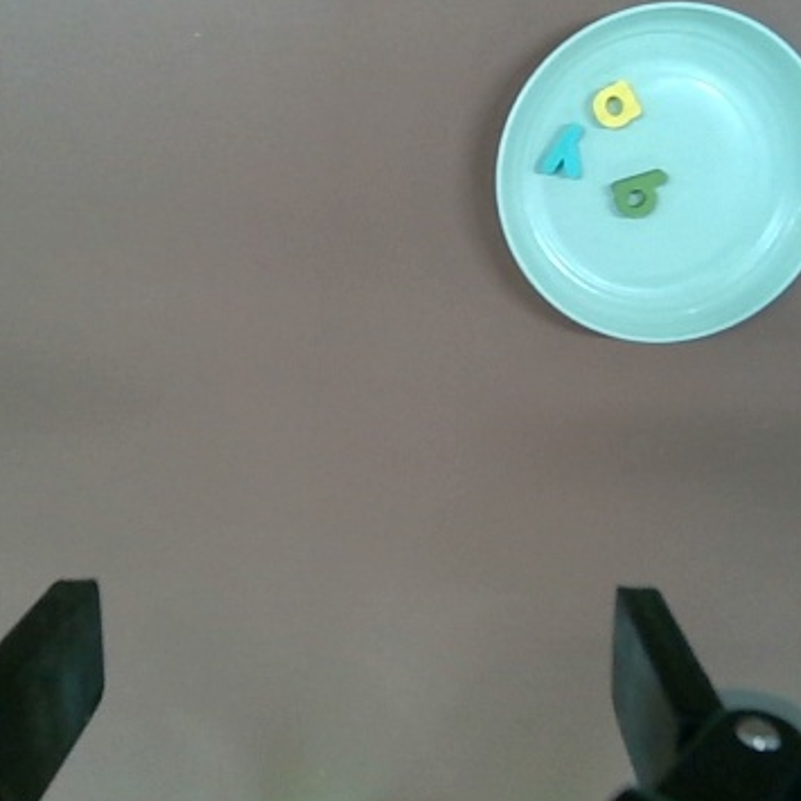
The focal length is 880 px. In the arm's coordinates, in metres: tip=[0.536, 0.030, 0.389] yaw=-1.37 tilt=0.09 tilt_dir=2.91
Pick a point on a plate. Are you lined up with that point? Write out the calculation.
Plate: at (675, 256)
Spot straight below the gripper: (424, 256)
Offset right in the image ~ 0.156 m
Offset up in the image ~ 0.000 m
Image right, in the arm's axes = (cos(yaw), sin(yaw)) = (cos(-1.37), sin(-1.37)) = (0.199, -0.980)
Image up, in the arm's axes = (-sin(yaw), cos(yaw)) = (0.980, 0.199)
Move = offset right * image right + offset up * image up = 0.156 * (0.199, -0.980) + 0.000 * (0.980, 0.199) = (0.031, -0.153) m
New position = tip + move = (0.536, 0.030) + (0.031, -0.153) = (0.567, -0.123) m
Distance to move = sqrt(0.031**2 + (-0.153)**2) = 0.156 m
Lined up (within 0.02 m)? 0.156 >= 0.02, so no
